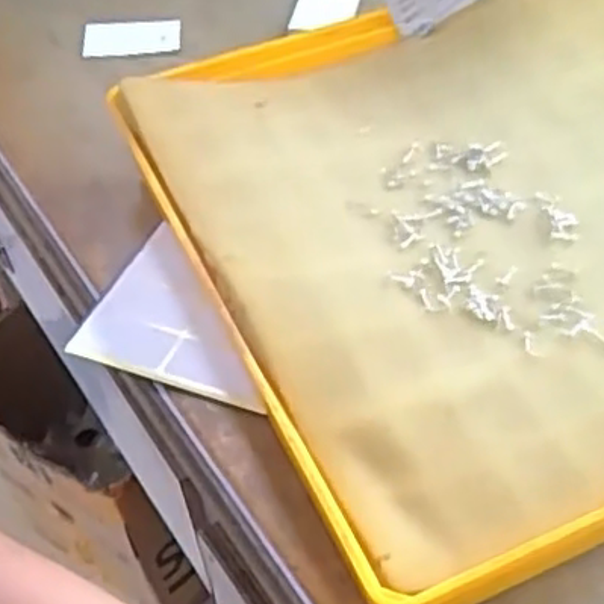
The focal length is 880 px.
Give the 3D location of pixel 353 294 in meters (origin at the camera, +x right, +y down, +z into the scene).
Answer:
(0.019, -0.002, 0.326)

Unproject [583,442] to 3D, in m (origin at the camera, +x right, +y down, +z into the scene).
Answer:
(0.096, 0.047, 0.288)

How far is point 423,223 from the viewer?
1.188ft

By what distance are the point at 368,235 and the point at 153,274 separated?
99 mm

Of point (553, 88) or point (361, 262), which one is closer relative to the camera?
point (361, 262)

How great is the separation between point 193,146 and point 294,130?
1.82 inches

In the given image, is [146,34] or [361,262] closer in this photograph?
[361,262]

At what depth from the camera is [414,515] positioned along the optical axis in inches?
10.70

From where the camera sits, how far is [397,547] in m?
0.263

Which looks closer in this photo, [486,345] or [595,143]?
[486,345]

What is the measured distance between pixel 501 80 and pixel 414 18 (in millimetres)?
53

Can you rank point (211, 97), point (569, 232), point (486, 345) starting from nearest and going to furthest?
point (486, 345) → point (569, 232) → point (211, 97)

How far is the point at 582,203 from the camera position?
0.365 m

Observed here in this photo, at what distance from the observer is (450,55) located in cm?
44.0

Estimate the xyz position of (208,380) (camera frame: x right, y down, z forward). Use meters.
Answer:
(-0.036, 0.031, 0.343)

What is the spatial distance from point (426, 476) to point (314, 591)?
0.054 meters

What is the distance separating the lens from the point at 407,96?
424 mm

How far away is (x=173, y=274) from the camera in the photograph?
38.6 cm

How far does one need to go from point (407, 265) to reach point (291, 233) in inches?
1.81

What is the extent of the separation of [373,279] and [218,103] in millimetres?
120

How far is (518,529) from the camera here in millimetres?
263

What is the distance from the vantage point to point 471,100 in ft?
1.372

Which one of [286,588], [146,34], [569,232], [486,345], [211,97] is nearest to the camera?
[286,588]
